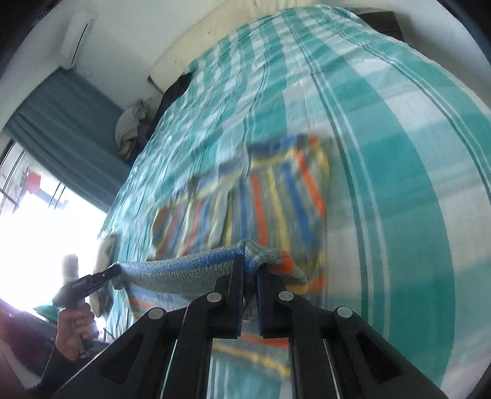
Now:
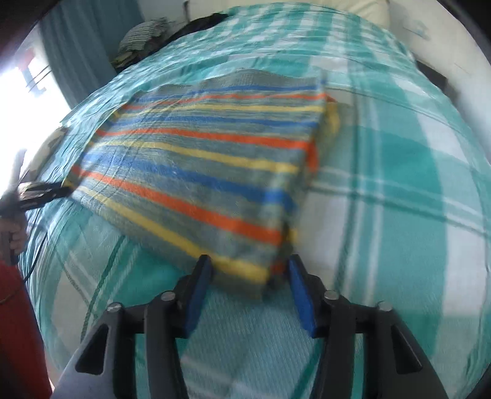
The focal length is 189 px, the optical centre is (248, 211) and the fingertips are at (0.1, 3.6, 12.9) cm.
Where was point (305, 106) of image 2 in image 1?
[301, 162]
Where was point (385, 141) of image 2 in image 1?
[368, 154]
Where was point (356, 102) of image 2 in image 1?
[335, 129]
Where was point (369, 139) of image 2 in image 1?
[355, 160]
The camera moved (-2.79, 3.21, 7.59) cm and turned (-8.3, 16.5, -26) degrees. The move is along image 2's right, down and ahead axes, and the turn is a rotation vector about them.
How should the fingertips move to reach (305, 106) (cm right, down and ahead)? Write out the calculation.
Match in image 1: (301, 162)
Lens distortion: too large to triangulate
Depth ≈ 17.4 cm
Right of the camera ≈ 6.1 cm
Down from the camera ≈ -11.2 cm
Offset = (right, down, depth) - fingertips = (6.1, -11.2, 17.4) - (0.1, 3.6, 12.9) = (6.0, -14.8, 4.5) cm
Between the fingers? no
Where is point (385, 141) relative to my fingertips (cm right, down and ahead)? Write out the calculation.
Match in image 1: (368, 154)
Lens distortion: too large to triangulate
Depth ≈ 14.3 cm
Right of the camera ≈ 13.8 cm
Down from the camera ≈ -7.0 cm
Offset = (right, down, depth) - fingertips = (13.8, -7.0, 14.3) - (0.1, 3.6, 12.9) = (13.7, -10.6, 1.4) cm
Between the fingers? no
